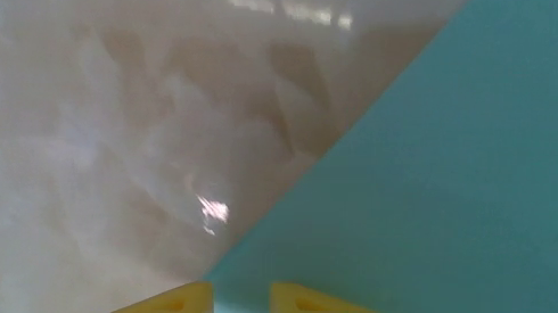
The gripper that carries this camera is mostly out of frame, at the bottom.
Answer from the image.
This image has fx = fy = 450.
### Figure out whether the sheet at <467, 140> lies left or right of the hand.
right

